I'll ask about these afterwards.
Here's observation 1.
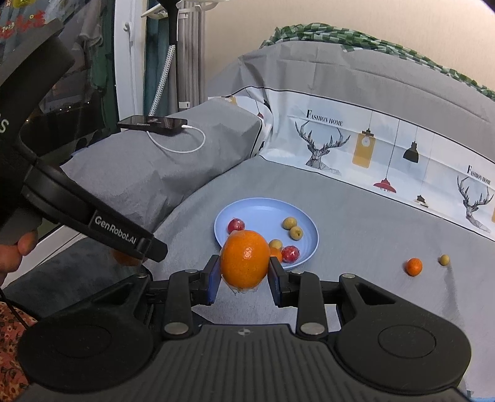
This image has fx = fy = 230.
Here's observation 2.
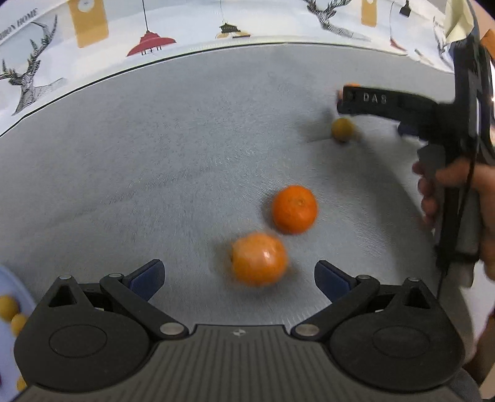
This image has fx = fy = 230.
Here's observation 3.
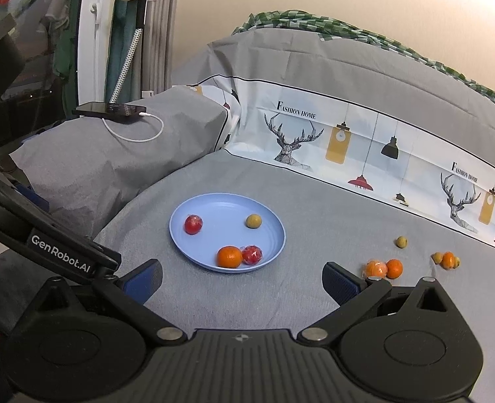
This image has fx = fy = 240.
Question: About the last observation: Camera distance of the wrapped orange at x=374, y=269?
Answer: approximately 368 millimetres

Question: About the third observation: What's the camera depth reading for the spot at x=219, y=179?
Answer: approximately 595 millimetres

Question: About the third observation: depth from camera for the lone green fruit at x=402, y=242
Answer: approximately 458 millimetres

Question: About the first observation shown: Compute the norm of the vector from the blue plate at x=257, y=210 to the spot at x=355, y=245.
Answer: approximately 224 millimetres

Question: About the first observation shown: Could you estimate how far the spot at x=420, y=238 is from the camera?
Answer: approximately 452 millimetres

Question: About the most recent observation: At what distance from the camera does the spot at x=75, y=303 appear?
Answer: approximately 61 millimetres

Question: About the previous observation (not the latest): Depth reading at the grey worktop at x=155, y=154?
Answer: approximately 198 millimetres

